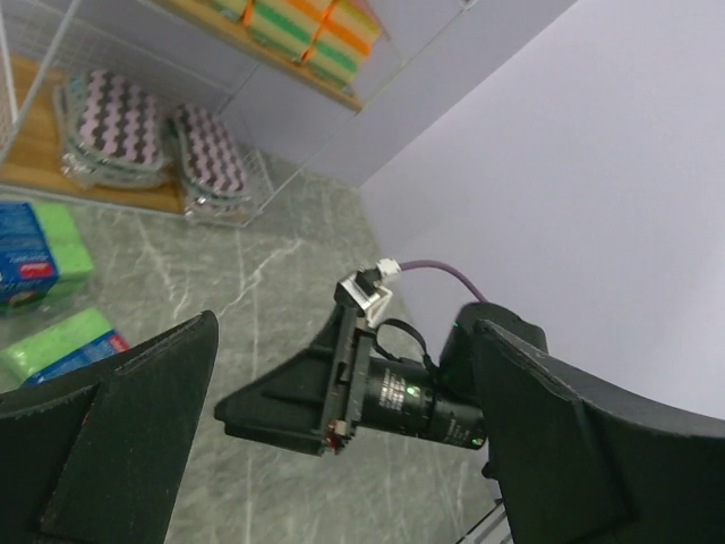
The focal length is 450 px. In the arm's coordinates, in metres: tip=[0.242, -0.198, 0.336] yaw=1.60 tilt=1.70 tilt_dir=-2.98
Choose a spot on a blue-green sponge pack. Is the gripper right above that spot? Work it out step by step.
Blue-green sponge pack: at (47, 263)
Spot straight below the gripper: below the image
Error right in the image ≈ -0.096 m
Error up in the image ≈ 0.167 m
Image right, in the arm's axes = (cos(yaw), sin(yaw)) = (cos(1.60), sin(1.60)) = (-0.029, 1.000)
Image up, in the arm's axes = (-sin(yaw), cos(yaw)) = (-1.000, -0.029)
Move = error right × image right + error up × image up = -0.096 × (-0.029, 1.000) + 0.167 × (-1.000, -0.029) = (-0.164, -0.101) m
Goal = tip + move = (0.242, -0.198) + (-0.164, -0.101) = (0.078, -0.299) m
Distance to move = √((-0.164)² + (-0.101)²) = 0.193 m
Lined up (within 0.02 m)? 0.193 ≥ 0.02, so no
